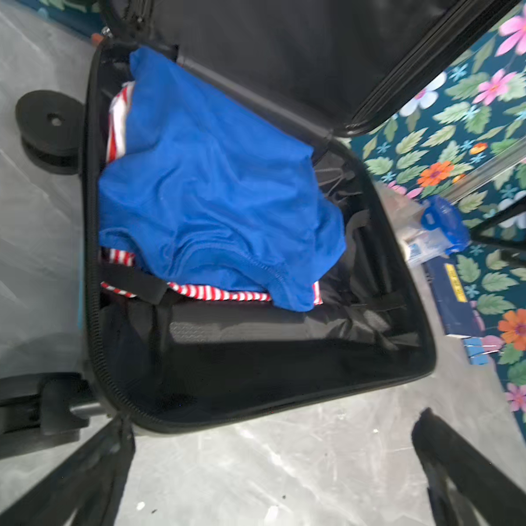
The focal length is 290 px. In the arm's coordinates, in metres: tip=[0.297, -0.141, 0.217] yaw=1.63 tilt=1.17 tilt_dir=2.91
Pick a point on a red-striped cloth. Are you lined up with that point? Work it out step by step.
Red-striped cloth: pixel (221, 294)
Where the gripper would land if it went straight down: (129, 468)
Gap right in the picture ≈ 0.040 m
Gap up in the picture ≈ 0.138 m
Picture right, in the arm's axes = (cos(yaw), sin(yaw)) = (cos(1.63), sin(1.63)) = (-0.059, 0.998)
Picture up, in the arm's axes = (-sin(yaw), cos(yaw)) = (-0.998, -0.059)
Move = gap right × picture right + gap up × picture up = 0.040 × (-0.059, 0.998) + 0.138 × (-0.998, -0.059) = (-0.140, 0.032) m
Goal = tip + move = (0.297, -0.141) + (-0.140, 0.032) = (0.157, -0.109) m
Length of the move = √((-0.140)² + 0.032²) = 0.144 m
Lined up (within 0.02 m)? 0.144 ≥ 0.02, so no
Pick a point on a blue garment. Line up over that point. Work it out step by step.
Blue garment: pixel (211, 182)
Where the gripper would land if it went straight down: (129, 468)
Gap right in the picture ≈ -0.004 m
Gap up in the picture ≈ 0.219 m
Picture right, in the arm's axes = (cos(yaw), sin(yaw)) = (cos(1.63), sin(1.63)) = (-0.059, 0.998)
Picture up, in the arm's axes = (-sin(yaw), cos(yaw)) = (-0.998, -0.059)
Move = gap right × picture right + gap up × picture up = -0.004 × (-0.059, 0.998) + 0.219 × (-0.998, -0.059) = (-0.218, -0.017) m
Goal = tip + move = (0.297, -0.141) + (-0.218, -0.017) = (0.079, -0.158) m
Length of the move = √((-0.218)² + (-0.017)²) = 0.219 m
Lined up to begin with (within 0.02 m)? 0.219 ≥ 0.02, so no
